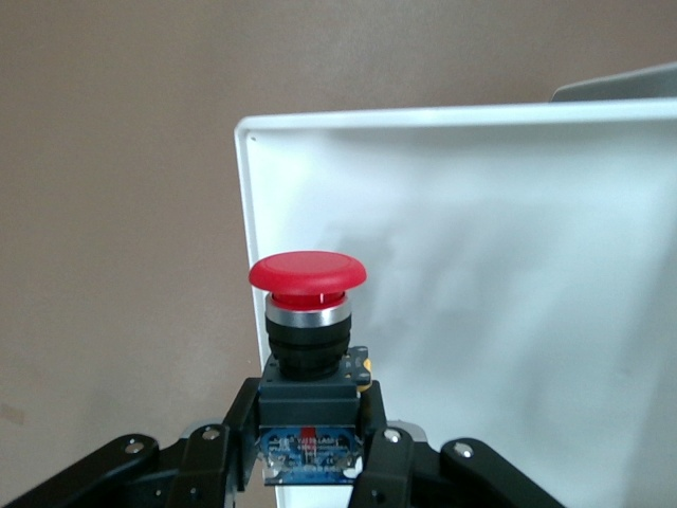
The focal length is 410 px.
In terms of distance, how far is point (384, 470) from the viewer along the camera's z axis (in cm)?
9.9

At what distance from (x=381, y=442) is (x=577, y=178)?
0.141 m

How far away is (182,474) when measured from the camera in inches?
3.79

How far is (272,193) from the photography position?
20.3 cm

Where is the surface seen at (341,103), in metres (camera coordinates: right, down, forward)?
(0.000, -0.118, 0.317)

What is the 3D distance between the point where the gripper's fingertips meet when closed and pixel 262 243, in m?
0.088

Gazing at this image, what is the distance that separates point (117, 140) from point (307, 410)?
0.319 metres

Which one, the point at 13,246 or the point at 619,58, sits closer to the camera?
the point at 619,58

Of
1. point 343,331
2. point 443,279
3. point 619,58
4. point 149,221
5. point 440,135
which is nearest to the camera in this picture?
point 343,331

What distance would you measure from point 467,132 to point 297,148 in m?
0.077

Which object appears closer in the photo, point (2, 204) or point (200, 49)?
point (200, 49)

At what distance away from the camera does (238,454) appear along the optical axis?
0.123m

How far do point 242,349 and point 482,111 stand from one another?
12.80 inches

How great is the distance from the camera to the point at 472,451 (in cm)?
10.6

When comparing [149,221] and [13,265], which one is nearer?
[149,221]

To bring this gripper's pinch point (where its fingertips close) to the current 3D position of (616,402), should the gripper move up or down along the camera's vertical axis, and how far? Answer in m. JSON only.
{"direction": "down", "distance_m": 0.020}

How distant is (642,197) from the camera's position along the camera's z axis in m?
0.176

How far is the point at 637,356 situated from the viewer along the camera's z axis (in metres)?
0.207

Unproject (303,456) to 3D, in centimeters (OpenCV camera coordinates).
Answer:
(-1.3, 6.8, 13.8)

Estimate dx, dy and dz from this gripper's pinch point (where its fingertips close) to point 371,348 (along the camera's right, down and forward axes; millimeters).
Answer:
(28, -6, 71)

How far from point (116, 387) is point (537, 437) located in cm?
41.7

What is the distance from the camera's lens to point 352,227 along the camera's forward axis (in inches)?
8.12

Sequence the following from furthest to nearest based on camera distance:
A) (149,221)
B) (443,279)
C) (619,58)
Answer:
(149,221) > (619,58) > (443,279)

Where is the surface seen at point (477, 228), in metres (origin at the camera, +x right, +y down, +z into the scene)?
(0.066, -0.013, 0.197)

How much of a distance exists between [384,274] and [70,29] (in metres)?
0.323

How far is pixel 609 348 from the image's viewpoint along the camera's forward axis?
0.208 metres

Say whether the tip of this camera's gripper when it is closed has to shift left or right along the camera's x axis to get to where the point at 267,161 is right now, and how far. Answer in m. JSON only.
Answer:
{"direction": "left", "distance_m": 0.025}
